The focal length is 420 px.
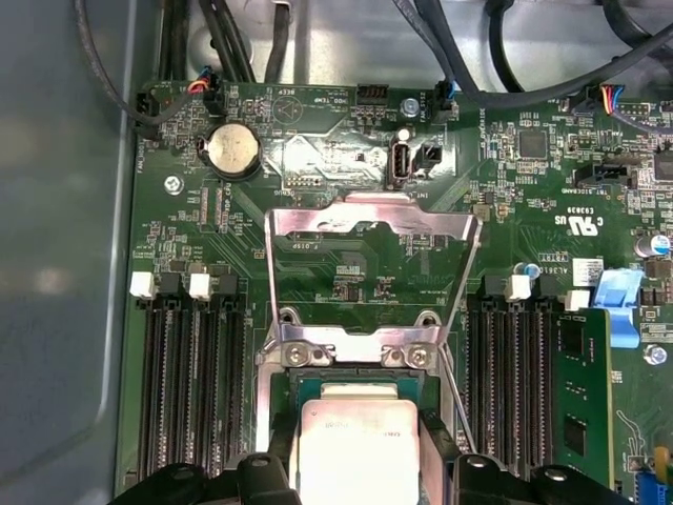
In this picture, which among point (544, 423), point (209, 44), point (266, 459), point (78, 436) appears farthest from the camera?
point (209, 44)

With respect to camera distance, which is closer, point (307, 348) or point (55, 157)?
point (55, 157)

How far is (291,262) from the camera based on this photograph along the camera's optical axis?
0.17m

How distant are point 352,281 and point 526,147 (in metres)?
0.09

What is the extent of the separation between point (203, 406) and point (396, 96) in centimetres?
14.5

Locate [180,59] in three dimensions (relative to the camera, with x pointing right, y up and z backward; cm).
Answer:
(-6.9, 8.8, -18.5)

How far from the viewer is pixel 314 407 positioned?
0.15 m

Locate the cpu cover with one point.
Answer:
(368, 214)

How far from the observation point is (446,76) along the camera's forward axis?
0.466 feet

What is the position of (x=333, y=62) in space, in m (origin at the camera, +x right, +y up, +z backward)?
(0.000, 0.088, -0.188)

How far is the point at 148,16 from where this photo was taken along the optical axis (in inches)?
6.95

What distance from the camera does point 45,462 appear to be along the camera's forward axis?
4.73 inches

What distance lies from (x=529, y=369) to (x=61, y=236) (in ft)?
0.56

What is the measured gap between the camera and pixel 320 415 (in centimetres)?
15.0

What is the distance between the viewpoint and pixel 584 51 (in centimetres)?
19.2

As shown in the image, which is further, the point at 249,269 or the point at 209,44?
the point at 209,44

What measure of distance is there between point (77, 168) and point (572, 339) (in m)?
0.18

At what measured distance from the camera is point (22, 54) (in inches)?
4.24
